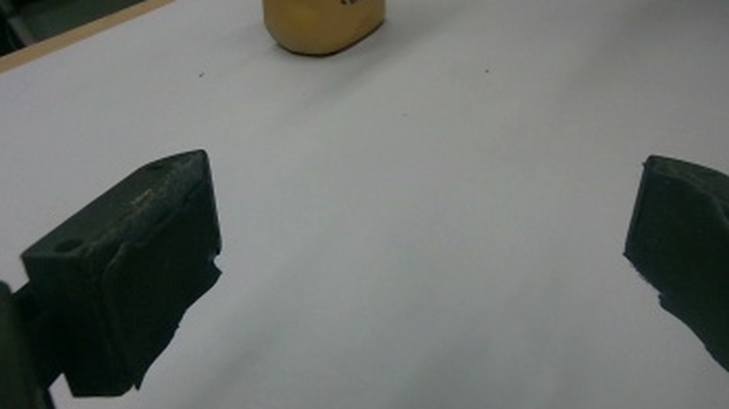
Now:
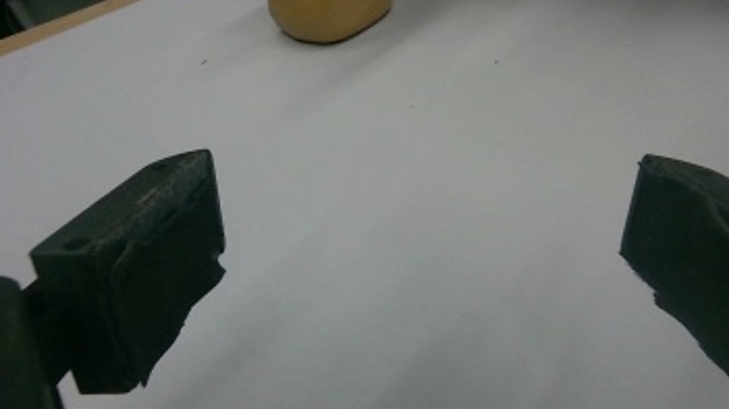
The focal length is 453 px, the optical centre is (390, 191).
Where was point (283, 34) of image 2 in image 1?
[278, 46]
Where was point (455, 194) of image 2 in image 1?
[449, 198]
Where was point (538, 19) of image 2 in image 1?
[529, 28]
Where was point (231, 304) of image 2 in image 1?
[229, 309]
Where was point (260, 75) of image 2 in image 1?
[257, 87]
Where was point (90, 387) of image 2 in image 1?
on the gripper
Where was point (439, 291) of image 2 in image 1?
[433, 294]
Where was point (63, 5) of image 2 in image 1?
[63, 22]
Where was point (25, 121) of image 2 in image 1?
[27, 135]
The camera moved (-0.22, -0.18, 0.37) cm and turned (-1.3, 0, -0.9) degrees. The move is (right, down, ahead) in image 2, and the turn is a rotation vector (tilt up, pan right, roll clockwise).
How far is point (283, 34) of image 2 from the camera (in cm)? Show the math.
Same point in image 1: (278, 46)
Lens distortion: small
Corrected for the turn = (278, 46) rotated by (1.3, 0, 0.9) degrees = (280, 33)
Parallax in x = 280 - 283 = -3 px, too small to triangulate
Estimated depth ~ 30.5 cm
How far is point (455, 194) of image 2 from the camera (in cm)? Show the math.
Same point in image 1: (449, 198)
Lens distortion: small
Corrected for the turn = (449, 198) rotated by (1.3, 0, 0.9) degrees = (449, 189)
Parallax in x = 449 - 455 = -6 px, too small to triangulate
Estimated depth ~ 18.5 cm
